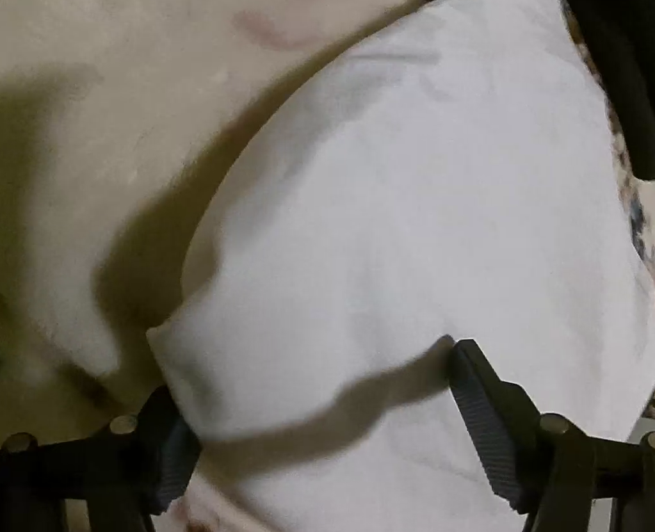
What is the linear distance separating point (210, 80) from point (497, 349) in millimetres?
141

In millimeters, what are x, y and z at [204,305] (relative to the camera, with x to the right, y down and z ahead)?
(-26, 9, 81)

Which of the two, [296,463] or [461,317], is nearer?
[296,463]

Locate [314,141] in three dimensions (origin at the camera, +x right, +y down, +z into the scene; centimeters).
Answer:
(-0.3, -3.0, 9.1)

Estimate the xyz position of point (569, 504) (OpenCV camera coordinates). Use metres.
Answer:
(0.043, 0.044, 0.051)

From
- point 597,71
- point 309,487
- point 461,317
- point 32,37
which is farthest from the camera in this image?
point 597,71

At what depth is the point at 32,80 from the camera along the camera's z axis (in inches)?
2.67

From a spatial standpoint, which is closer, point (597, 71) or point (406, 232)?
point (406, 232)

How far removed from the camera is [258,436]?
0.302 ft

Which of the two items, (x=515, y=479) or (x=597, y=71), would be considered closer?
(x=515, y=479)

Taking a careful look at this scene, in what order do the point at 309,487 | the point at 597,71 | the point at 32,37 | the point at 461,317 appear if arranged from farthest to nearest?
1. the point at 597,71
2. the point at 461,317
3. the point at 309,487
4. the point at 32,37

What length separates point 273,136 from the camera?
91 millimetres

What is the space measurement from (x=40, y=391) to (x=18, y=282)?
29 millimetres

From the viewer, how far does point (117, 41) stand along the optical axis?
77 millimetres

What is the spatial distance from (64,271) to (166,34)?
0.066m

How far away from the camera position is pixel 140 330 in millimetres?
90

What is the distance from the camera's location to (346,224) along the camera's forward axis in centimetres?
9.9

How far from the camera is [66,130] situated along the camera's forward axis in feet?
0.247

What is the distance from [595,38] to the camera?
22.8 centimetres

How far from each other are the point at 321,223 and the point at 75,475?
0.274 feet

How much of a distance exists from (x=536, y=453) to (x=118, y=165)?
0.388 feet

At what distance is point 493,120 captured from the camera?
138 millimetres

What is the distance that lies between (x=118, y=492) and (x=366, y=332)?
7.5cm
